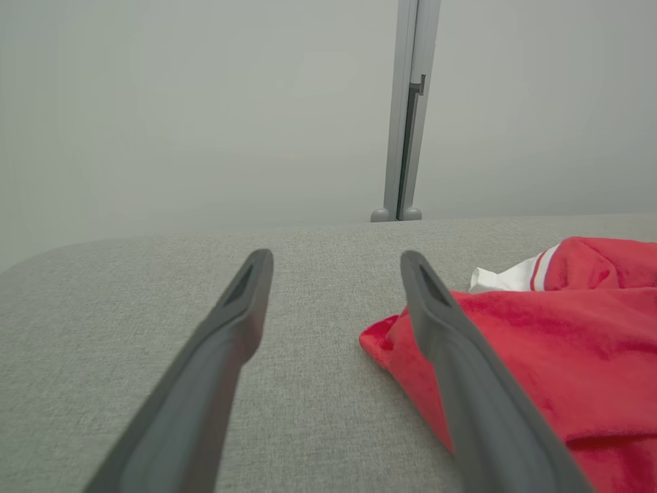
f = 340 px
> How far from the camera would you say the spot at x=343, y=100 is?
Maybe 588 millimetres.
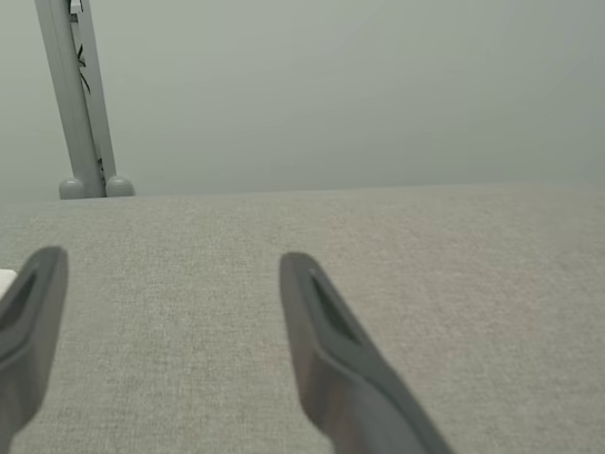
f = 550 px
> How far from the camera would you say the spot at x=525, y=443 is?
Maybe 252 millimetres.
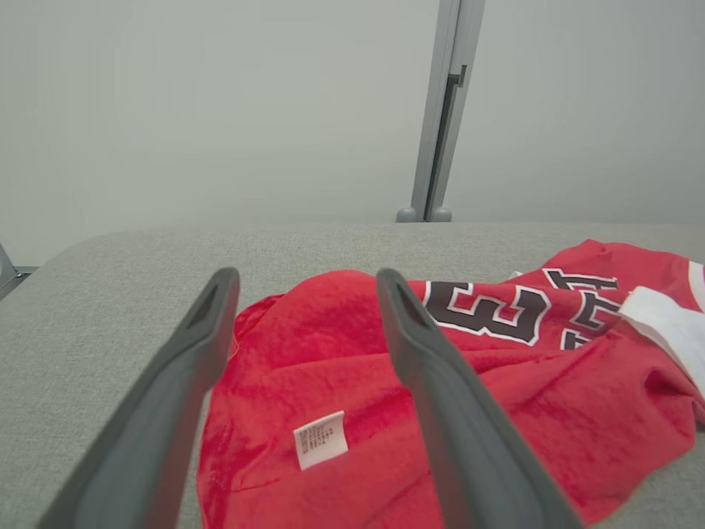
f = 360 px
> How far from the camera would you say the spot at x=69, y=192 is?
Maybe 680 millimetres.
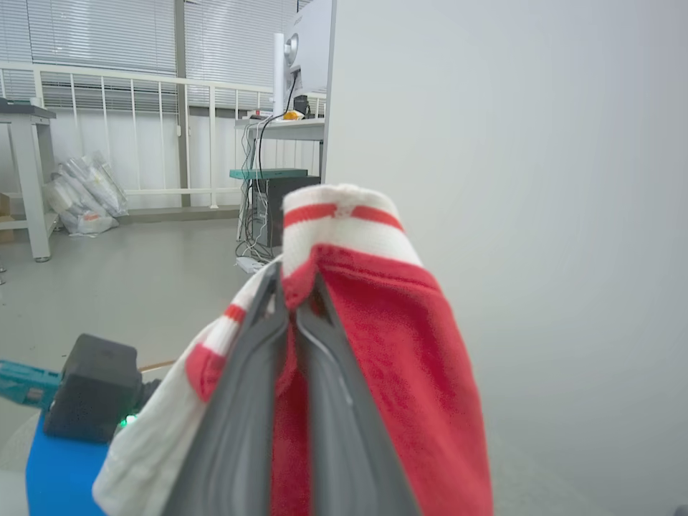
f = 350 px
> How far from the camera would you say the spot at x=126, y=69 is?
Maybe 1907 millimetres.
